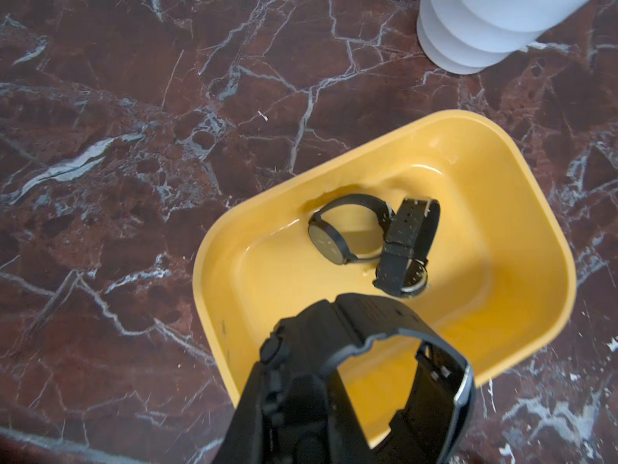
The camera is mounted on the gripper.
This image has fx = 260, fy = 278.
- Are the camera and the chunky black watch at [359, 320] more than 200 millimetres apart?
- No.
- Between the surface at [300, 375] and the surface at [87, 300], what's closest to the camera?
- Going with the surface at [300, 375].
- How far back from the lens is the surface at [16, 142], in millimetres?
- Looks like 225 millimetres.
